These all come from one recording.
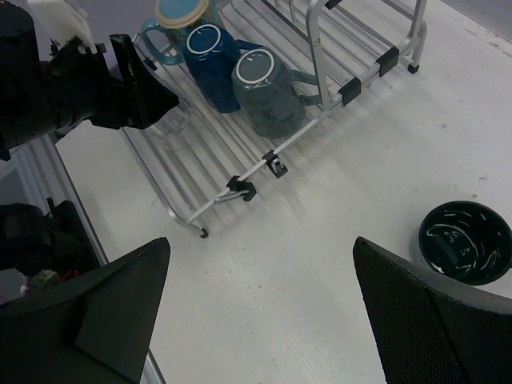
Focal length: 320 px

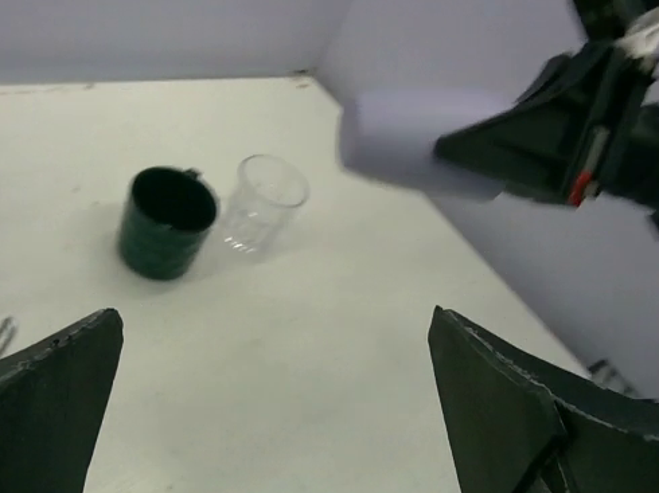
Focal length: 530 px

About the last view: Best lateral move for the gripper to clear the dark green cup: right.
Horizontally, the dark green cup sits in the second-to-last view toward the right.
